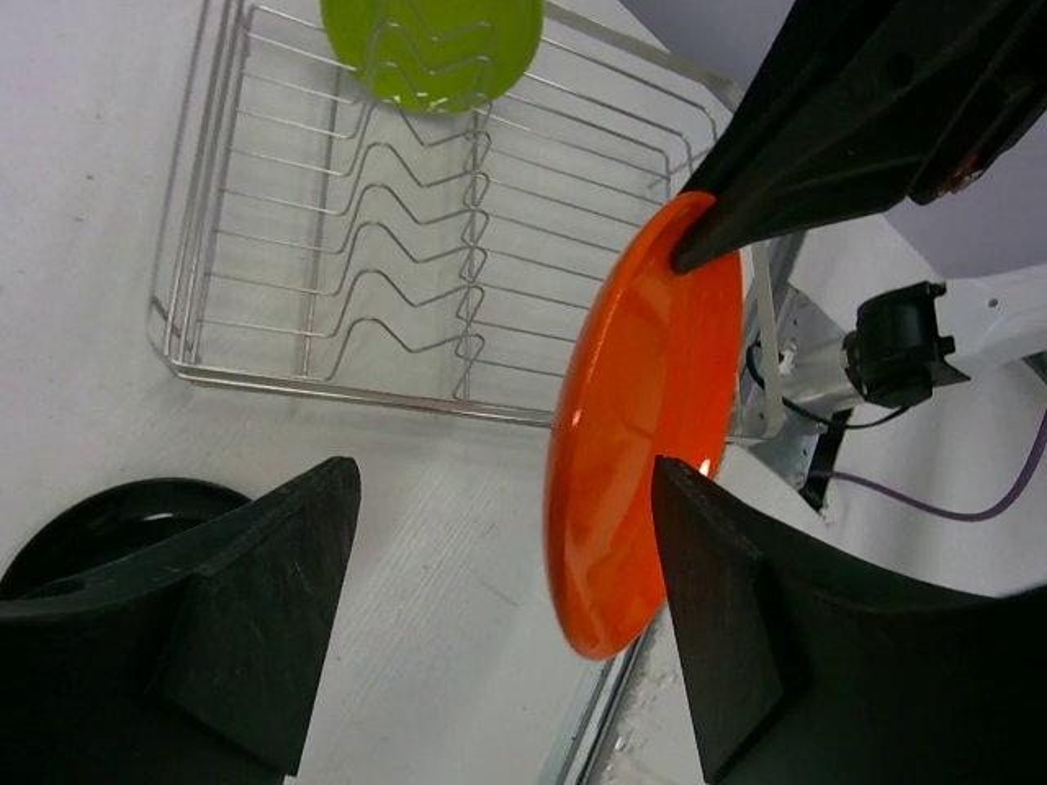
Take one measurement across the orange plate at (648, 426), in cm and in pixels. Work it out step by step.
Physical size ~ 13.7 cm
Edges: (579, 654), (704, 193)
Size in pixels = sqrt((704 - 579)**2 + (654 - 193)**2) = 478 px
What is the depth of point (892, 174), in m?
0.194
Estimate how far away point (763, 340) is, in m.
0.589
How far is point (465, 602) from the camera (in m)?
0.431
